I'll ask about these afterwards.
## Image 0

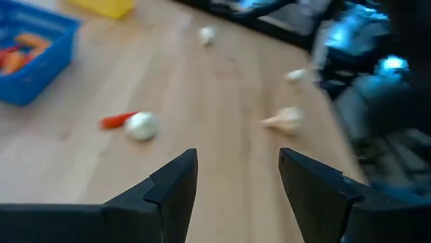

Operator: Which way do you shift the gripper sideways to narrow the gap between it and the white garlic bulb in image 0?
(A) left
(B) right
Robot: (A) left
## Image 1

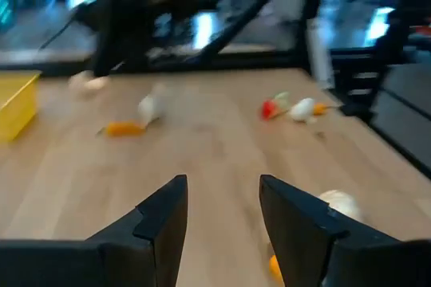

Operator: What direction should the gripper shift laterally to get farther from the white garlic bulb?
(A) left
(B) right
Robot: (A) left
